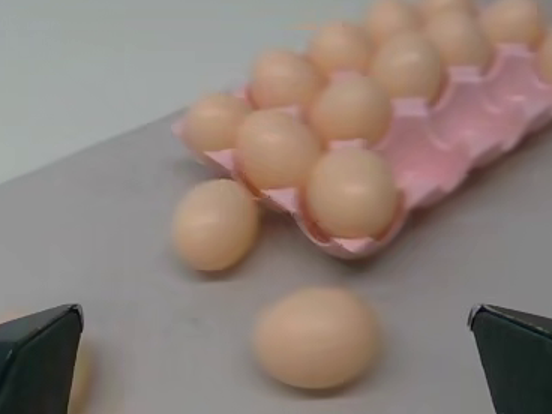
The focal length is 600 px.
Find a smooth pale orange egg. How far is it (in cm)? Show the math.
Pixel: (275, 147)
Edge pixels: (255, 184), (293, 117)
Span in the image = √((293 - 255)² + (184 - 117)²) = 77 px
True span ≈ 3.7 cm
Depth = focal length × true span / span in the image = 600 × 3.7 / 77 = 28.8 cm
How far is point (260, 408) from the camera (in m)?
0.213
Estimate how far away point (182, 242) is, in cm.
25.9
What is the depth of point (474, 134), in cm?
28.1
